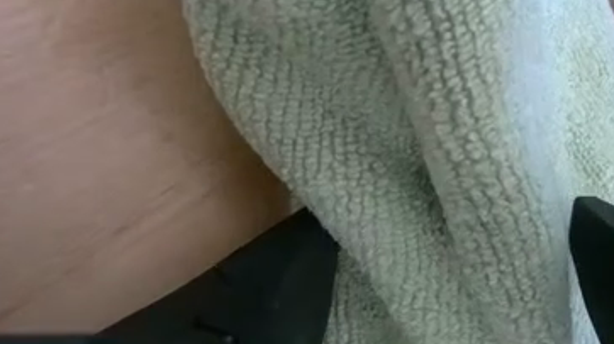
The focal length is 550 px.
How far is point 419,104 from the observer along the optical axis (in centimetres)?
8.2

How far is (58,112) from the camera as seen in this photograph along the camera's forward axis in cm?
9.1

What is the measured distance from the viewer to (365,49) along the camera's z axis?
0.280ft

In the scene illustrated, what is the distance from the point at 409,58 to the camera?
7.9 cm

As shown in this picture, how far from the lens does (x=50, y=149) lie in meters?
0.091

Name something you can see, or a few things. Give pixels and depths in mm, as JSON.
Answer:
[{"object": "bunched cloth", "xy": [426, 143], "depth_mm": 86}]

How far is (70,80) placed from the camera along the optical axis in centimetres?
9.2

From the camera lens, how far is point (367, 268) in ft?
0.325

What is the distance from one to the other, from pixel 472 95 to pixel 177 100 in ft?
0.172

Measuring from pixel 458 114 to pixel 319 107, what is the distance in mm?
23

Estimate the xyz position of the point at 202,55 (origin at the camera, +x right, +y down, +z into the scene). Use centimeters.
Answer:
(-1.6, -1.9, 9.0)

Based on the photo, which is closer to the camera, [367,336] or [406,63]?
[406,63]

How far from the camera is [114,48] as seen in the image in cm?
9.5

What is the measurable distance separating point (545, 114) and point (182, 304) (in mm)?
67

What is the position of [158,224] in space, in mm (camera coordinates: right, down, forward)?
(-25, 9, 101)

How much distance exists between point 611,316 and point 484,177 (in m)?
0.029
